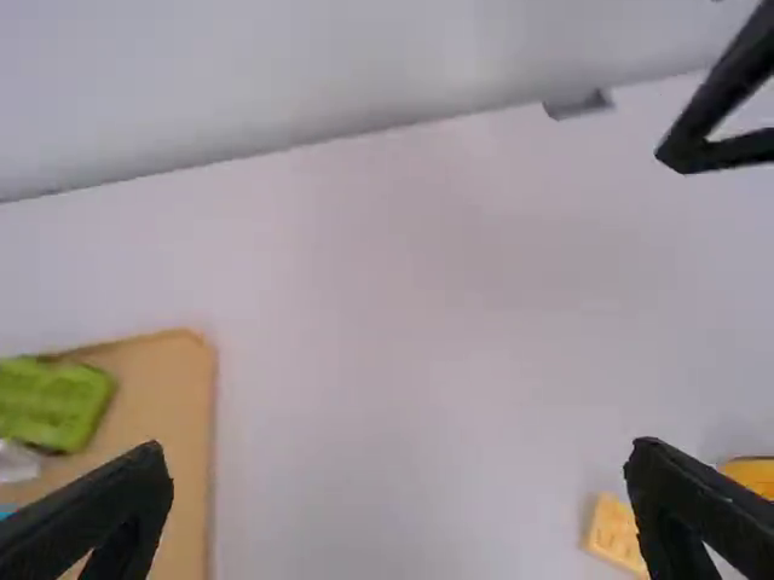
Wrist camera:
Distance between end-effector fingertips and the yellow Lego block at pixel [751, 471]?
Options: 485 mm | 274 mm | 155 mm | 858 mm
274 mm
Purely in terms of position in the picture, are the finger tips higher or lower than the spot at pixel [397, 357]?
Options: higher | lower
lower
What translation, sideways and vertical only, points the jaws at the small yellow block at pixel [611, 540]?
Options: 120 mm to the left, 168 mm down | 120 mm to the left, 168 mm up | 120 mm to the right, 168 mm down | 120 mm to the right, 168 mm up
120 mm to the right, 168 mm down
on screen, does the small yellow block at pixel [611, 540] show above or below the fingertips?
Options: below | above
below
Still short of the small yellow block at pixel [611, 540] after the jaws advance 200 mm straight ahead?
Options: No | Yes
No
